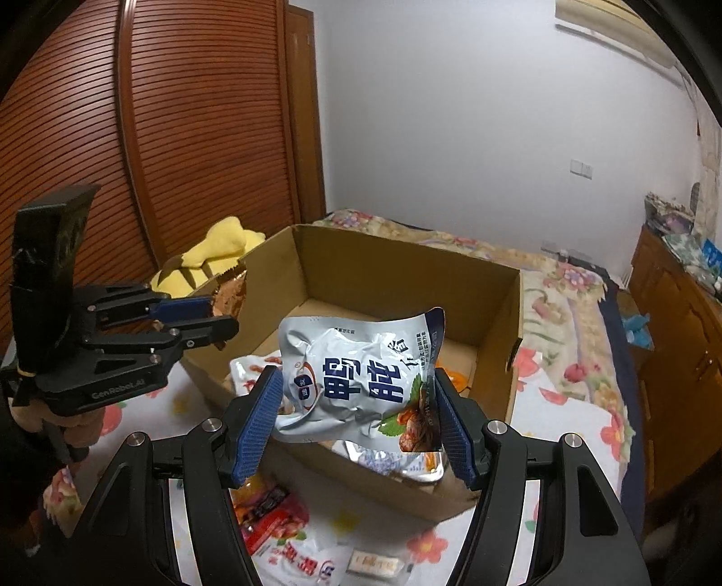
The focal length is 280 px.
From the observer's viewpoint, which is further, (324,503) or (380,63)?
(380,63)

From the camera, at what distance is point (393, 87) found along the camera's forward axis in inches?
58.54

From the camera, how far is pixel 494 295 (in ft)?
0.925

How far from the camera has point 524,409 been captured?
251mm

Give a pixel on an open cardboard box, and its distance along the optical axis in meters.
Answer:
(397, 280), 0.340 meters

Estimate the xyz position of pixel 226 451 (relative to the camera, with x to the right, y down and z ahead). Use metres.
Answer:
(-0.037, 0.045, 0.066)

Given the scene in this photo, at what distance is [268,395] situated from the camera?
0.097m

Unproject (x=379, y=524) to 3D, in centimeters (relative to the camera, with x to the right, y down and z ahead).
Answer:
(2.2, 19.5, 18.0)

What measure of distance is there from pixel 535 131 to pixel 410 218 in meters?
1.167

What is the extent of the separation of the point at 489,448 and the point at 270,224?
1.210 metres

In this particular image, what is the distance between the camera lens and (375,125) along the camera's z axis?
173.2cm

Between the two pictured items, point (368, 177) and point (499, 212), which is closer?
point (499, 212)

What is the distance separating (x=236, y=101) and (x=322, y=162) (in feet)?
4.709

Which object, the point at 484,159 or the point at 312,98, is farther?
the point at 312,98

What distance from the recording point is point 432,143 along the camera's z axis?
162.7cm

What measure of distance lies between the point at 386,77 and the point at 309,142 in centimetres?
76.5

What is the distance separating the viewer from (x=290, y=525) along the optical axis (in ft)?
0.568

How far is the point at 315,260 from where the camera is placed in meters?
0.391
